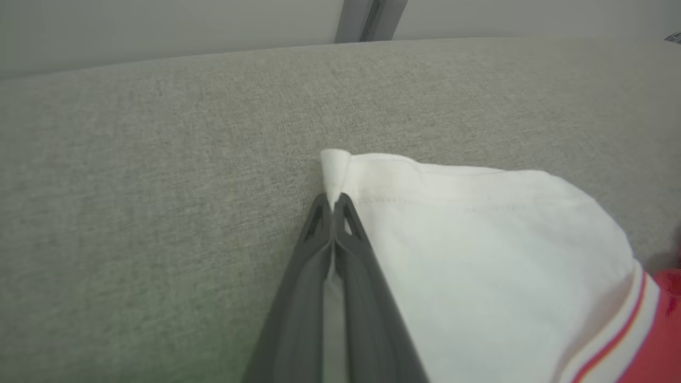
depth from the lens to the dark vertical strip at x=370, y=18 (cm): 41.4
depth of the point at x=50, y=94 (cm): 12.3
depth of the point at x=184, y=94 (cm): 13.4
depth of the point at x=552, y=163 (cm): 14.6
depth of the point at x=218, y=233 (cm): 10.3
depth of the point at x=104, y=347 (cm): 8.1
